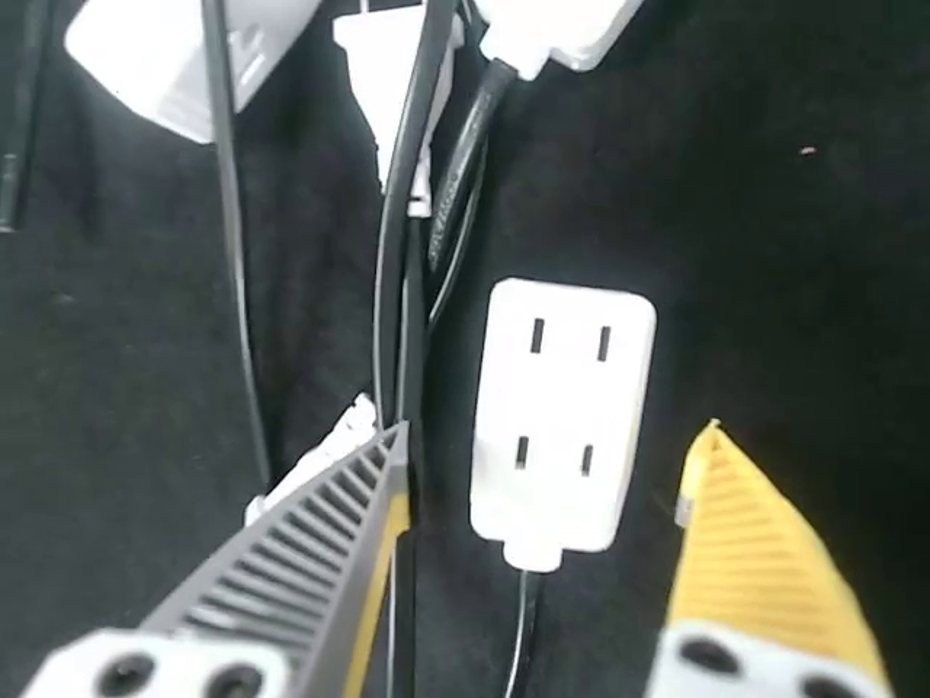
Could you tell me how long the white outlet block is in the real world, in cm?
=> ~5.6 cm
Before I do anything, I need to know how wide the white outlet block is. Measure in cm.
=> ~2.9 cm
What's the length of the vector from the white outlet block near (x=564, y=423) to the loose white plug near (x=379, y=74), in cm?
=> ~7.5 cm
